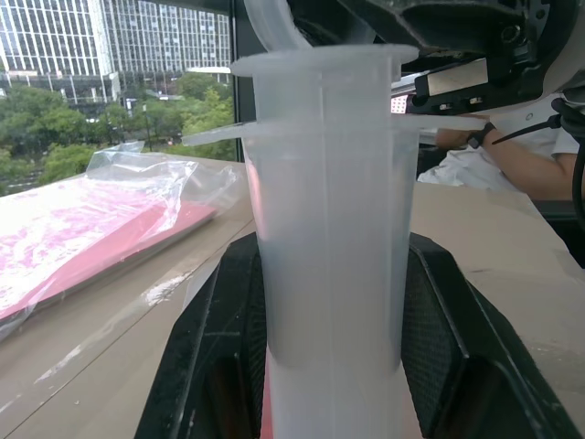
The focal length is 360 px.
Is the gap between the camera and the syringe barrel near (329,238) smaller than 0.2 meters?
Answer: Yes
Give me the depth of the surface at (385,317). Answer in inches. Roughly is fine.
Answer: Around 3 inches
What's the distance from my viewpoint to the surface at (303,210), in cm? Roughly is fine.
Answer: Around 7 centimeters
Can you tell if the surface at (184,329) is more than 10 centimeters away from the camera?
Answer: No
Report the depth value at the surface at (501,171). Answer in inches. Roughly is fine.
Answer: Around 35 inches
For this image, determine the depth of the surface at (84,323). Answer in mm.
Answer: Around 276 millimeters
